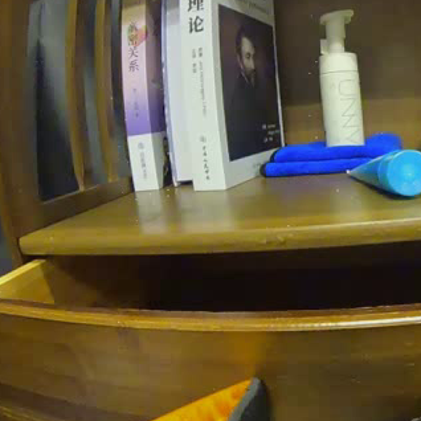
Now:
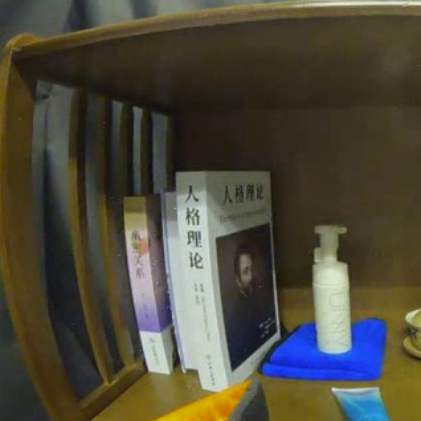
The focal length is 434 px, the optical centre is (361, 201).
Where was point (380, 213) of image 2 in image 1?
[388, 38]
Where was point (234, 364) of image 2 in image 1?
[233, 156]
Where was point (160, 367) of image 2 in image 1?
[149, 181]
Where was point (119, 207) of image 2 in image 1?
[118, 8]
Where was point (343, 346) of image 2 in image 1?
[356, 141]
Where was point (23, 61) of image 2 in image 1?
out of view
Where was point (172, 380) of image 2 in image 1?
[161, 194]
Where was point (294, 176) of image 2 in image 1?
out of view
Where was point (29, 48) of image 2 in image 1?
out of view
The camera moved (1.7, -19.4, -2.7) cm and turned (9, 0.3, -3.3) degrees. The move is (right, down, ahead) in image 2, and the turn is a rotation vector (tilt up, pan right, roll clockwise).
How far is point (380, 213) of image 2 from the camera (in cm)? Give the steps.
Same point in image 1: (388, 38)
Lens distortion: too large to triangulate
Estimated depth ~ 60.1 cm
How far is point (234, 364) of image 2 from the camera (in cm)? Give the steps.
Same point in image 1: (233, 156)
Lens distortion: too large to triangulate
Estimated depth ~ 42.3 cm
